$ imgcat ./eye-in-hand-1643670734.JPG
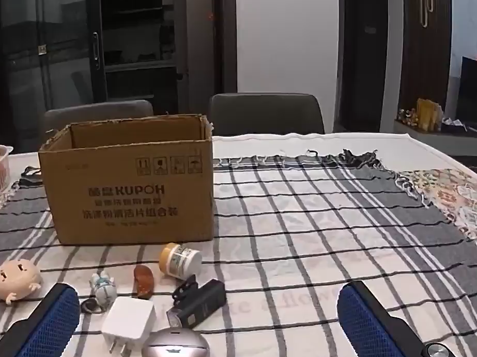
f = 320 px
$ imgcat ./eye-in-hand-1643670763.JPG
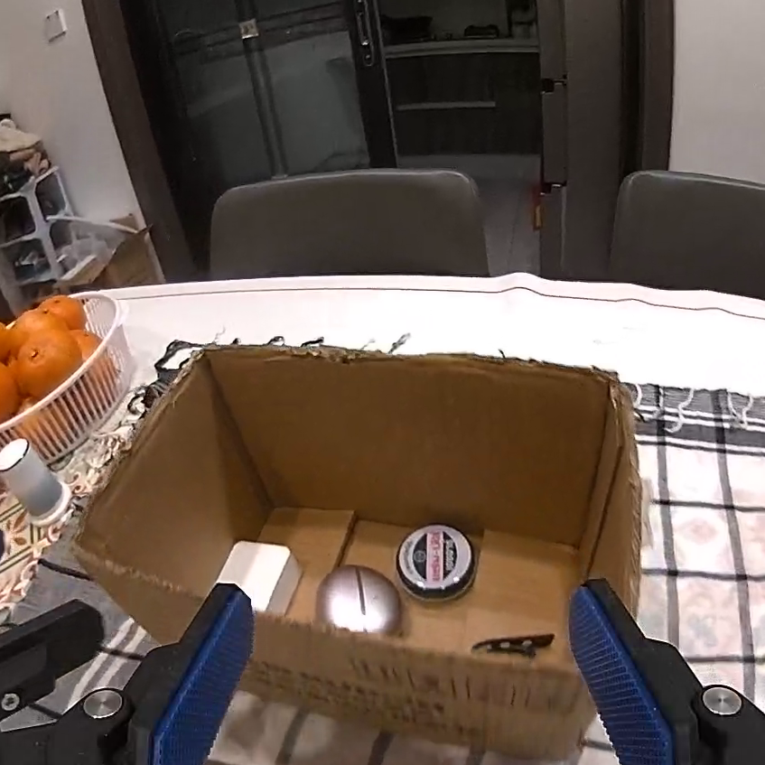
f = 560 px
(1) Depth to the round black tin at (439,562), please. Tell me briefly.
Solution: Roughly 13.1 inches from the viewpoint.
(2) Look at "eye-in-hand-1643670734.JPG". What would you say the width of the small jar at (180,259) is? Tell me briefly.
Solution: I'd estimate 2.1 inches.
